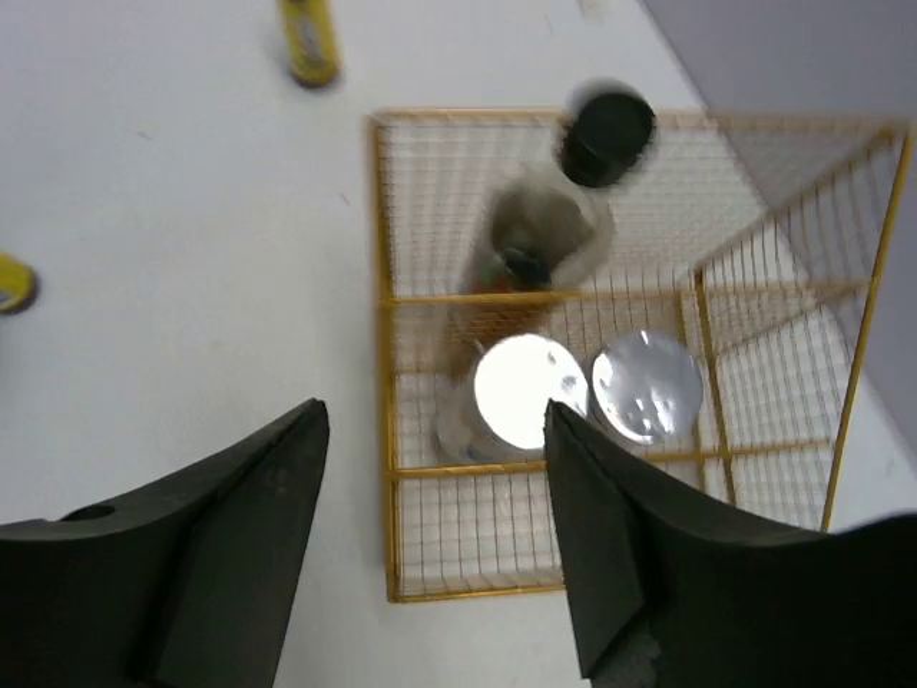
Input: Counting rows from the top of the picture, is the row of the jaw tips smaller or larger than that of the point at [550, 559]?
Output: The row number is smaller for the jaw tips.
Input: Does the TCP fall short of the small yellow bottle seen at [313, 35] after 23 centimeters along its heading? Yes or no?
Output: Yes
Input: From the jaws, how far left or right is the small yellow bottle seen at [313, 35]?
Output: For the small yellow bottle seen at [313, 35]: 112 millimeters left.
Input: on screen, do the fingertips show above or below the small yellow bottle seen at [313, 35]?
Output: In the photo, the fingertips are below the small yellow bottle seen at [313, 35].
